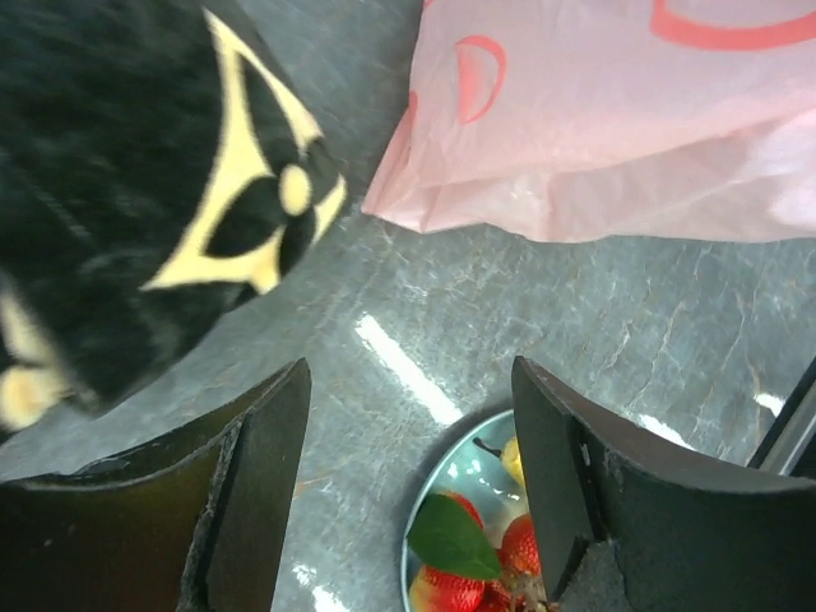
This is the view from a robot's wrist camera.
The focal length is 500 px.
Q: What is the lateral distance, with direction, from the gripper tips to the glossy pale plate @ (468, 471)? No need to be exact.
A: right: 0.04 m
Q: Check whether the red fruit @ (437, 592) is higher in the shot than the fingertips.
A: no
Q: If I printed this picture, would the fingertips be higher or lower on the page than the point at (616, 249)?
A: lower
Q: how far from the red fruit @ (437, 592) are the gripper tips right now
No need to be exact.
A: about 0.19 m
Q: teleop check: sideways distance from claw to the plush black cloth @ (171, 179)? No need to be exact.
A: left: 0.11 m
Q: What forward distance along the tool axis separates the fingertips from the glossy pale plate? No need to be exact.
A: about 0.05 m
